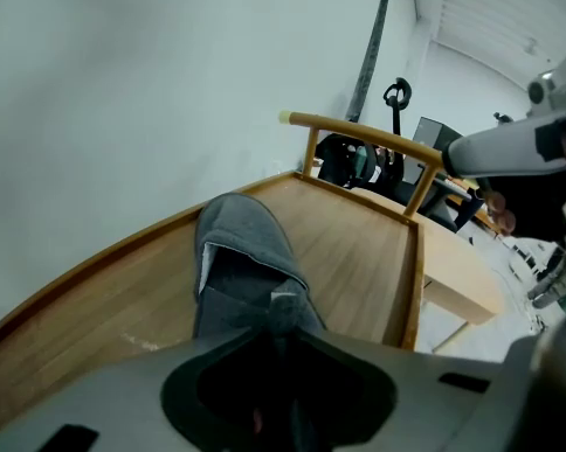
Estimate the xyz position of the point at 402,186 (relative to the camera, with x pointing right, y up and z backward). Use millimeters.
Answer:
(896, 308, -1179)

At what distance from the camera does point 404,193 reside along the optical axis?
107.6 cm

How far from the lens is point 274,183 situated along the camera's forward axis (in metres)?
0.353

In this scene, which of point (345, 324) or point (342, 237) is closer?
point (345, 324)

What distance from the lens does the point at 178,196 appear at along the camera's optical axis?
1.196 ft

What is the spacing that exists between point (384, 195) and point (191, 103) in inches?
42.37

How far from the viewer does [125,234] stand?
27.9cm

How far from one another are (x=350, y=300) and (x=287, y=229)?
0.412 ft

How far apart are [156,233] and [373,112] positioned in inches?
74.35

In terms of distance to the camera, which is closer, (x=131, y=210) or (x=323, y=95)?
(x=131, y=210)

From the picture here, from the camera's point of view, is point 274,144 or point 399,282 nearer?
point 399,282

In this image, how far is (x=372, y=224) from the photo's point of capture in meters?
0.283

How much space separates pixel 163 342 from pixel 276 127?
638mm

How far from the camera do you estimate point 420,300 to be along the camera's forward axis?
0.497 feet

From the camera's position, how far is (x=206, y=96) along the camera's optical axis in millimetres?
311

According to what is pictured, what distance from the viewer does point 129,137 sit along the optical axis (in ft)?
0.727

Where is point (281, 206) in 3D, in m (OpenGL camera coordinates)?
(-0.003, 0.033, -0.294)

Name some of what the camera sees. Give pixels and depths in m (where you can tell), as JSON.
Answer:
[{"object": "platform", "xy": [351, 259], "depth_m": 0.214}, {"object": "slipper", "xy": [240, 251]}]
